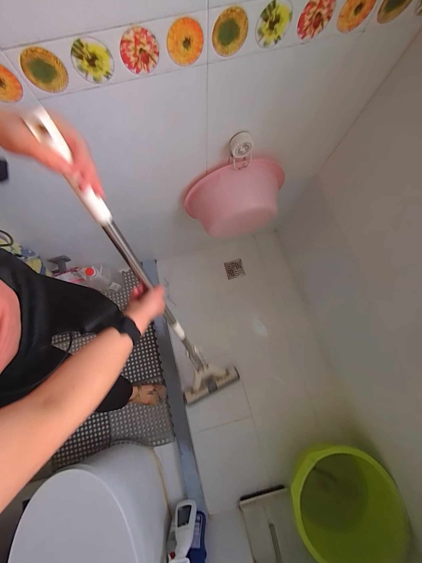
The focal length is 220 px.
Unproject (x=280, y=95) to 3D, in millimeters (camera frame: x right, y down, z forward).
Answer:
(149, -404, 469)

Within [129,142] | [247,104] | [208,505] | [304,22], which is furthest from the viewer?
[208,505]

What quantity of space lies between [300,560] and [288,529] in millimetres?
81

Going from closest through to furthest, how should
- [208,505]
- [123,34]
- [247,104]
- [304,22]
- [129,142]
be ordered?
[123,34] < [304,22] < [247,104] < [129,142] < [208,505]

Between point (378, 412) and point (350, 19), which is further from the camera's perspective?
point (378, 412)

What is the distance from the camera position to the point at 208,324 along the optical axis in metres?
1.304

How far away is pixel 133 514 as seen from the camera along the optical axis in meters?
0.817

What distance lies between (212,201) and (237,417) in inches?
41.18

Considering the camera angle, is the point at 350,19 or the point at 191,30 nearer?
the point at 191,30

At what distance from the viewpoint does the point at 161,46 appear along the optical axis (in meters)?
0.336

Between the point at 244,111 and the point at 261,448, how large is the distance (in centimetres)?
135.0

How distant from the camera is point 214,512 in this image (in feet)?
3.470

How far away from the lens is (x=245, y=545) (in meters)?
0.958

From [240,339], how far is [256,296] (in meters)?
0.261

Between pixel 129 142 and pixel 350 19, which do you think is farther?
pixel 129 142

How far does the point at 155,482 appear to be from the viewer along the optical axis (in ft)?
3.483

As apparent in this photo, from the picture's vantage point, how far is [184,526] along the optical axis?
91.0 centimetres

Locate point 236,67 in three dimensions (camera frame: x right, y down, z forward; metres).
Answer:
(0.047, -0.403, 0.402)

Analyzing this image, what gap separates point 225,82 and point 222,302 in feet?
3.413

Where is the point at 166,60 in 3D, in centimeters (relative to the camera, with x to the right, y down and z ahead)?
(-7.6, -37.5, 35.6)

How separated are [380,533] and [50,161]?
5.069 feet

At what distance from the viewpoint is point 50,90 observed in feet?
1.132

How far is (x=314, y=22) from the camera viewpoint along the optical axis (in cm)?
36.9
